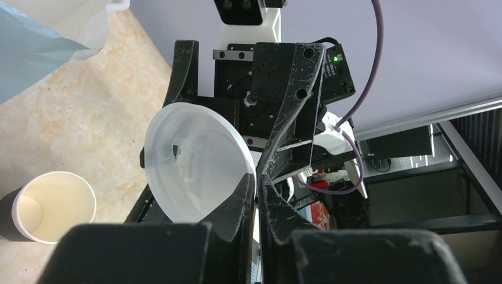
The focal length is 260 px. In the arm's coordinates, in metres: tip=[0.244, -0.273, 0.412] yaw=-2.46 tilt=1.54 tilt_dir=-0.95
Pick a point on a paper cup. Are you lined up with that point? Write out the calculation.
Paper cup: pixel (51, 205)
Where the gripper would land, going straight down: (250, 176)
Error right in the picture: about 0.046 m, after correcting for the viewing angle (in raw pixels, the point is left of the landing spot)
Error up in the picture: about 0.072 m, after correcting for the viewing angle (in raw pixels, the point is below the landing spot)
Picture right, in the arm's axes = (cos(yaw), sin(yaw)) = (cos(-2.46), sin(-2.46)) = (-0.777, -0.630)
Picture up, in the arm's axes = (-sin(yaw), cos(yaw)) = (0.630, -0.777)
Move = error right * picture right + error up * picture up = 0.046 * (-0.777, -0.630) + 0.072 * (0.630, -0.777) = (0.010, -0.085) m
New position = tip + move = (0.244, -0.273) + (0.010, -0.085) = (0.254, -0.358) m
Length of the move = sqrt(0.010^2 + (-0.085)^2) = 0.086 m
Lined up (within 0.02 m)? 0.086 >= 0.02, so no
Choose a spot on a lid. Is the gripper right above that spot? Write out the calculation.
Lid: pixel (198, 154)
Where the gripper would land, going straight down: (250, 176)
Error right in the picture: about -0.003 m
Error up in the picture: about 0.028 m
Picture right, in the arm's axes = (cos(yaw), sin(yaw)) = (cos(-2.46), sin(-2.46)) = (-0.777, -0.630)
Picture up, in the arm's axes = (-sin(yaw), cos(yaw)) = (0.630, -0.777)
Move = error right * picture right + error up * picture up = -0.003 * (-0.777, -0.630) + 0.028 * (0.630, -0.777) = (0.020, -0.020) m
New position = tip + move = (0.244, -0.273) + (0.020, -0.020) = (0.264, -0.293) m
Length of the move = sqrt(0.020^2 + (-0.020)^2) = 0.028 m
Lined up (within 0.02 m)? 0.028 >= 0.02, so no
